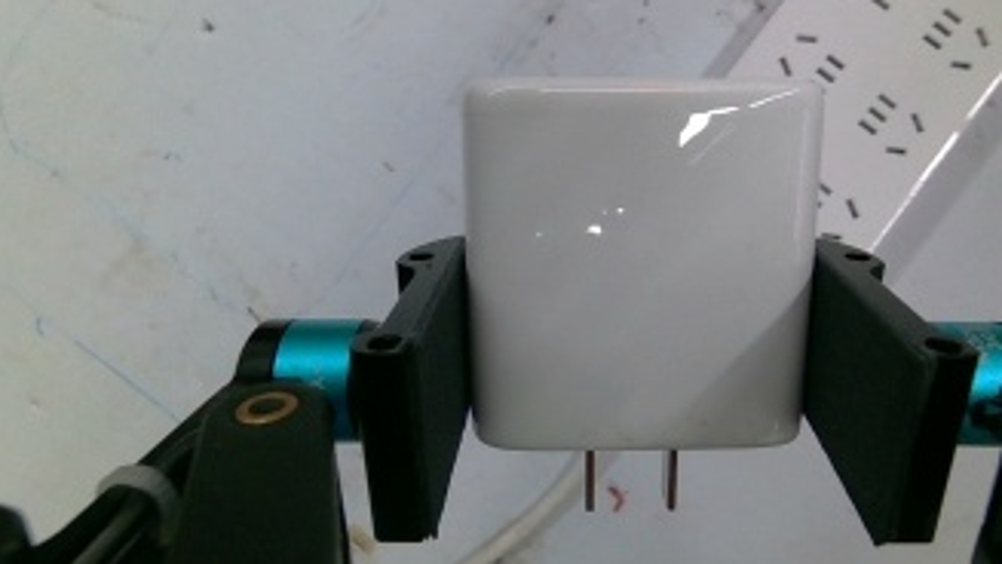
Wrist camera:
The small white plug adapter at column 641, row 182 — how wide is it in reality?
Answer: 5.0 centimetres.
Is the small white plug adapter at column 641, row 182 or the power strip the nearer one?
Answer: The small white plug adapter.
